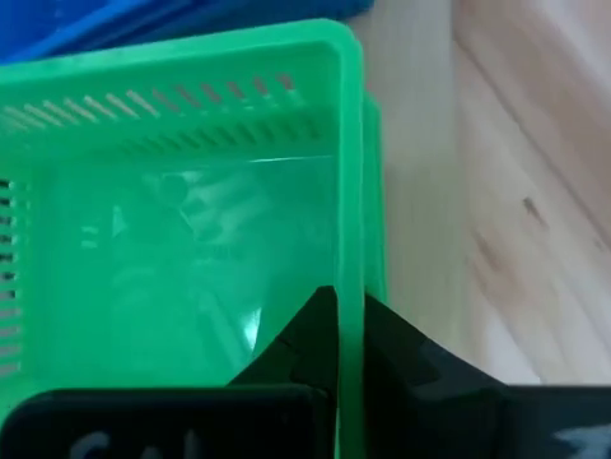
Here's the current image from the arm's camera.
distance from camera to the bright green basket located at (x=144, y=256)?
Approx. 0.189 m
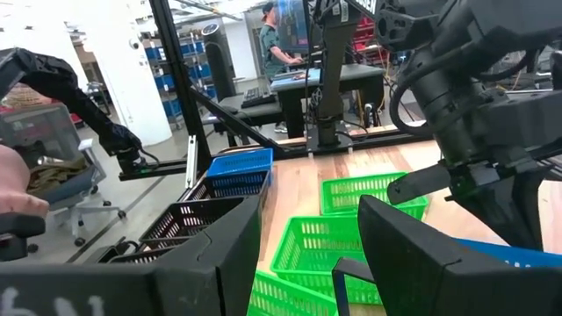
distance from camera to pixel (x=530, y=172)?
Approx. 0.240 m
